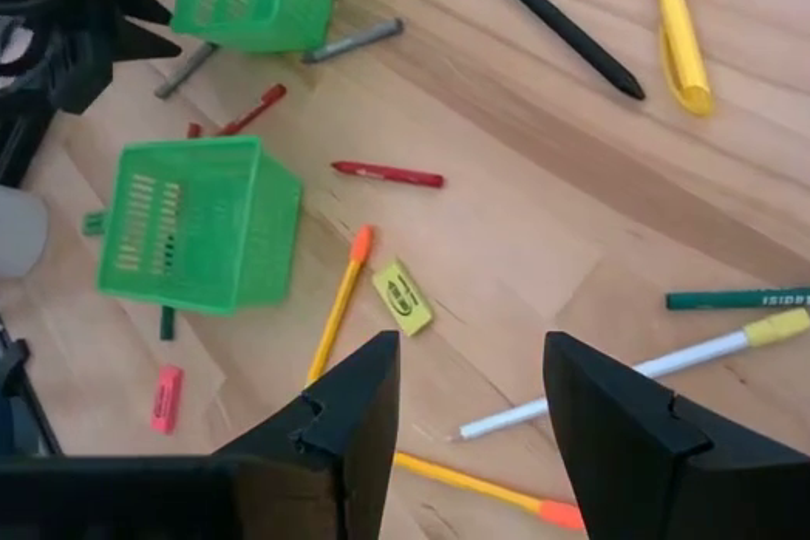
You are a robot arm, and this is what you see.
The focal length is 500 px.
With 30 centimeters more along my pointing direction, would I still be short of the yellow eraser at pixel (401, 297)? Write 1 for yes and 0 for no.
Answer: 0
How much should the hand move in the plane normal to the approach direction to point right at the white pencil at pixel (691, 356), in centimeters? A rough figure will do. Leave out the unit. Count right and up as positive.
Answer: [+11, -6]
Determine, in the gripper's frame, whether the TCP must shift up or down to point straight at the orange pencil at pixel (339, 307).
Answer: down
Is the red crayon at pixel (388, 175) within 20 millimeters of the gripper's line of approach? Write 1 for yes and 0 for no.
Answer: 0
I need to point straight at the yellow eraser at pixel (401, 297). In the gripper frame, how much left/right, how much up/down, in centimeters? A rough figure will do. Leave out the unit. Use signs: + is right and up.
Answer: [-3, -7]
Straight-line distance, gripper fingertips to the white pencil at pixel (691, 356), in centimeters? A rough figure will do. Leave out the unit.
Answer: 16
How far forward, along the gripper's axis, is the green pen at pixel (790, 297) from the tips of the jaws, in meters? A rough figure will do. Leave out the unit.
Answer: 0.10
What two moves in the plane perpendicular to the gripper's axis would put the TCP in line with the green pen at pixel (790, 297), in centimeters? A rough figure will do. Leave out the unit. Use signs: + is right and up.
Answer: [+15, -3]
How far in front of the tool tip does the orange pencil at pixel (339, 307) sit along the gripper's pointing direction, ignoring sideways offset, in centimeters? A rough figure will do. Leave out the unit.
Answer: 20
